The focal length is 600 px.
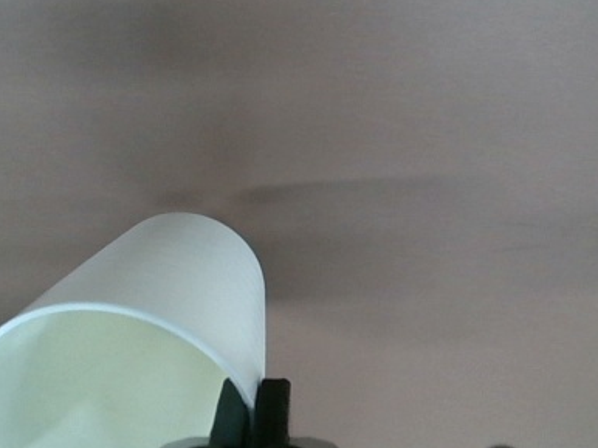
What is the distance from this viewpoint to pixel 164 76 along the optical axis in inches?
8.58

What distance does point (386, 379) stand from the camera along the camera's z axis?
0.876ft

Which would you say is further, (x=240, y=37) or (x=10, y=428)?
(x=240, y=37)

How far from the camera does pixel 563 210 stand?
0.233 m

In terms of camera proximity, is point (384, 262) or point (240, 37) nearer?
point (240, 37)

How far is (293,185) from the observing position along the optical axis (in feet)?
0.763

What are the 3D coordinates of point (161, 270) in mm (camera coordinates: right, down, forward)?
(-35, 12, 154)

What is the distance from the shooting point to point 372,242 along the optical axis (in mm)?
241

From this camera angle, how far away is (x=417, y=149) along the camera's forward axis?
0.225 m

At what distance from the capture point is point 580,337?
25.5 cm

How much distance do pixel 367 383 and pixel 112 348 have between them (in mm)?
119

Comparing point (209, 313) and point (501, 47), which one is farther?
point (501, 47)

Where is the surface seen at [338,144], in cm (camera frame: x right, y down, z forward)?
(1.5, -3.0, 22.6)

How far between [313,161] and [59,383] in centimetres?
11.6

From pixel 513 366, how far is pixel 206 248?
5.93 inches

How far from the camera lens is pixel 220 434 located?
0.436ft

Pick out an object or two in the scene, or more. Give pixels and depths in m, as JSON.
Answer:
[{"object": "cup", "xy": [121, 352], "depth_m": 0.200}]

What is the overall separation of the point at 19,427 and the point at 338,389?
0.148m
